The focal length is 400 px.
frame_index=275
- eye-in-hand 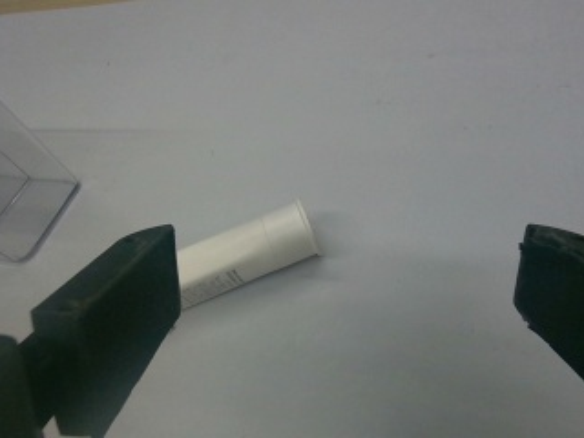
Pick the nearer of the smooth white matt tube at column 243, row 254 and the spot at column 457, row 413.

The spot at column 457, row 413.

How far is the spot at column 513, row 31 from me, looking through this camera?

24.0 cm.

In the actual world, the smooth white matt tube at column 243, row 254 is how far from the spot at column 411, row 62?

16.7 cm.

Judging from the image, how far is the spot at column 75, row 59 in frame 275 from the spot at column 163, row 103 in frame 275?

13.3 cm.

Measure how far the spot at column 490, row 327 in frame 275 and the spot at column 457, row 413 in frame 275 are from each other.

3.4 cm.

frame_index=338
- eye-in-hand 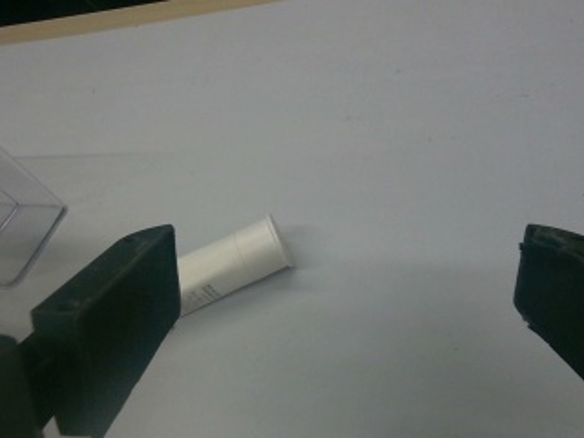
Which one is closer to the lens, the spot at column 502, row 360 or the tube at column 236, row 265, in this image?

The spot at column 502, row 360.

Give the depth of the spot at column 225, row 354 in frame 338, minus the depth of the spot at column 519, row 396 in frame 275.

4.2 cm.

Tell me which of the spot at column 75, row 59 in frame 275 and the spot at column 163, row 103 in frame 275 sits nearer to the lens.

The spot at column 163, row 103 in frame 275.

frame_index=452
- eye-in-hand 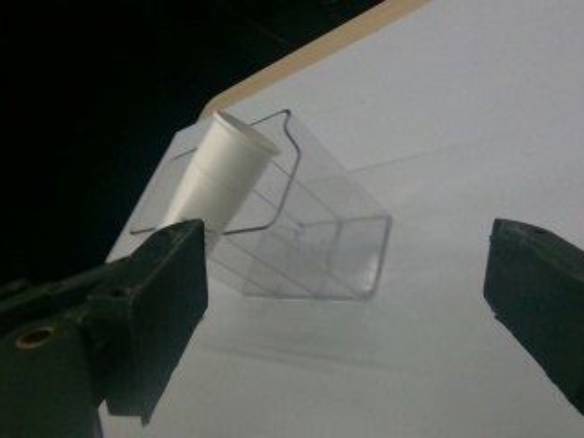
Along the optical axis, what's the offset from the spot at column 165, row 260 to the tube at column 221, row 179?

5.8 cm.

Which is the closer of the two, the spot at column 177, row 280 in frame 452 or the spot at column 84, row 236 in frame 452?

The spot at column 177, row 280 in frame 452.

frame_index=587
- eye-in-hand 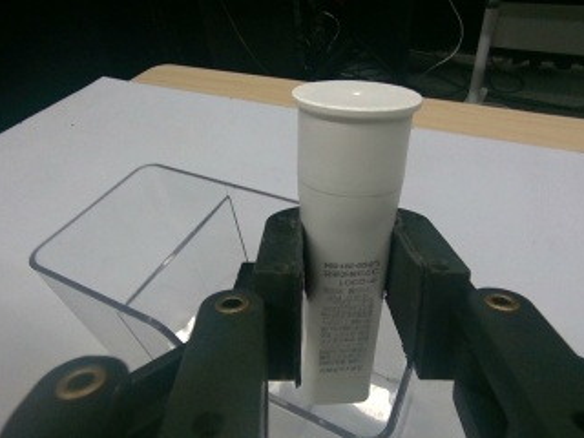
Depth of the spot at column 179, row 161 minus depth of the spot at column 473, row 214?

8.8 cm.

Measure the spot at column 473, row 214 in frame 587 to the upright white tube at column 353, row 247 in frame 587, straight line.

21.0 cm.

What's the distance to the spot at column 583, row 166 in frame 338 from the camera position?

18.2 cm.

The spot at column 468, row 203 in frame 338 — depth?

18.6 cm.

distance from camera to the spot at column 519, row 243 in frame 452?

8.2 cm.

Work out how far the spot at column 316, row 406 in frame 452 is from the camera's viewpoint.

21.8 cm.

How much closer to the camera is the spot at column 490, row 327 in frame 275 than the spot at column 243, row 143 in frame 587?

21.7 cm.

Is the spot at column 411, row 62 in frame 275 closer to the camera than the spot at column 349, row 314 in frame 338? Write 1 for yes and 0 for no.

0

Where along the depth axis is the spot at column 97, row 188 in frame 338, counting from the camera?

26.2 cm.

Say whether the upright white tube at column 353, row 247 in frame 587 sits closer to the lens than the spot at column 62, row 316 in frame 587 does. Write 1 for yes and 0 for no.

1

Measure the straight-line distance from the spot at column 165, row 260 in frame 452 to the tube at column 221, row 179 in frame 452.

6.1 cm.

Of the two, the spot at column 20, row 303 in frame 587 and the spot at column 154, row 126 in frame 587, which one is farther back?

The spot at column 154, row 126 in frame 587.

